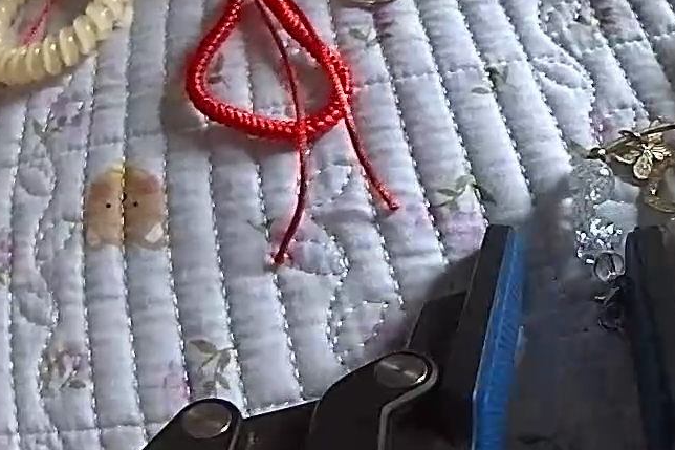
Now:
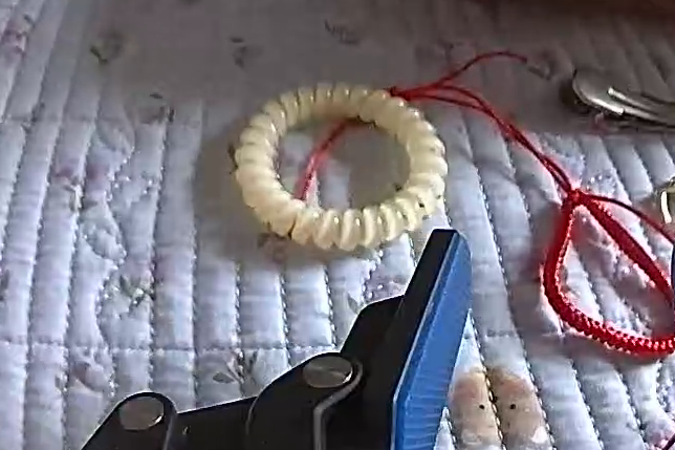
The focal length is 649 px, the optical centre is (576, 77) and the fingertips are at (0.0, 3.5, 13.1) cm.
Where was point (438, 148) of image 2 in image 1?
out of view
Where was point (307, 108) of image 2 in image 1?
out of view
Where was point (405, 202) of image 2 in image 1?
[78, 27]
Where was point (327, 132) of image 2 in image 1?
out of view
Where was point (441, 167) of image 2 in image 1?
out of view
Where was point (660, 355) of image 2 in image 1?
[305, 139]
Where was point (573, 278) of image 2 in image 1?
[229, 68]
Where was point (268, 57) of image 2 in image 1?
out of view
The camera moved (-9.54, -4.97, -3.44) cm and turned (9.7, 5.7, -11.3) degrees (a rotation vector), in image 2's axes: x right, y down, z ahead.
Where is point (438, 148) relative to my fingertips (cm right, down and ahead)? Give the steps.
In image 1: out of view, so can't triangulate
Depth by eye ≈ 17.2 cm
Right of the camera = (x - centre x) × depth / focal length = (438 - 576) × 17.2 / 649 = -3.7 cm
Down from the camera = (y - centre y) × depth / focal length = (148 - 77) × 17.2 / 649 = 1.9 cm
From the fingertips = (right, down, depth) - fingertips = (-3.7, 1.9, 17.2) - (0.0, 3.5, 13.1) = (-3.7, -1.6, 4.1) cm
Between the fingers? no
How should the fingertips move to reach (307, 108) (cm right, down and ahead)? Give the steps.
In image 1: out of view, so can't triangulate
Depth by eye ≈ 16.9 cm
Right of the camera ≈ -7.5 cm
Down from the camera ≈ 0.9 cm
From the fingertips = (right, down, depth) - fingertips = (-7.5, 0.9, 16.9) - (0.0, 3.5, 13.1) = (-7.5, -2.6, 3.8) cm
Between the fingers? no
